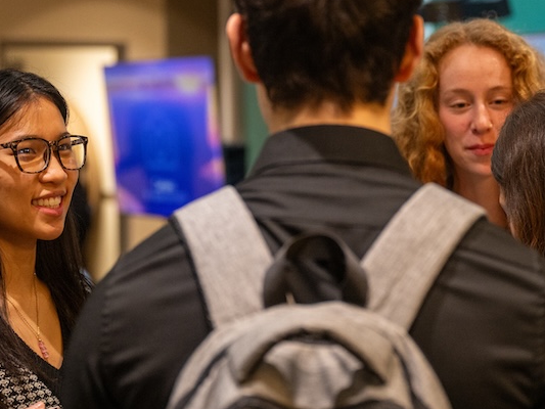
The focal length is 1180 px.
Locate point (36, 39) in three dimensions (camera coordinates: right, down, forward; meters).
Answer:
(-2.01, -1.41, 10.15)

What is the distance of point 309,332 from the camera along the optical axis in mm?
921

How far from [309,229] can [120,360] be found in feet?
0.66

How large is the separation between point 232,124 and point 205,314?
9.70 metres

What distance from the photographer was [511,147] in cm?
170

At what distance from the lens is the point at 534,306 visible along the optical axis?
1008 millimetres

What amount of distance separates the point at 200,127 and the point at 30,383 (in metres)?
5.58

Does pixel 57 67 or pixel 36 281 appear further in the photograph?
pixel 57 67

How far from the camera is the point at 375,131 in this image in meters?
1.07

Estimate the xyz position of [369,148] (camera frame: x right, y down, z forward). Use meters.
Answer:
(0.09, -0.05, 1.06)

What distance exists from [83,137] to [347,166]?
3.76ft

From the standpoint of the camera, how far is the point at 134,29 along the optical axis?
414 inches

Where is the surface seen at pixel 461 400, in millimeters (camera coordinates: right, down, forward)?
(161, 167, 1000)

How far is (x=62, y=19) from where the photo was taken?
10.3m

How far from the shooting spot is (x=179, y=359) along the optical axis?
1.02 m

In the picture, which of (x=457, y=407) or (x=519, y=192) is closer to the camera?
(x=457, y=407)

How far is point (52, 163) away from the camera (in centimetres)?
202

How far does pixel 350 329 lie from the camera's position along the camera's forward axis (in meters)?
0.91

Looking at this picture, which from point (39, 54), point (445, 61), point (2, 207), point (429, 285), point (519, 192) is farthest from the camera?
point (39, 54)

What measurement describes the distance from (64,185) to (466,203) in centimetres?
115

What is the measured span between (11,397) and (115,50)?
8.90 metres

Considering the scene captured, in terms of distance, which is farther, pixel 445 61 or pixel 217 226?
pixel 445 61

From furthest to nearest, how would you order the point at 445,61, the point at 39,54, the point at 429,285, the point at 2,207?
1. the point at 39,54
2. the point at 445,61
3. the point at 2,207
4. the point at 429,285
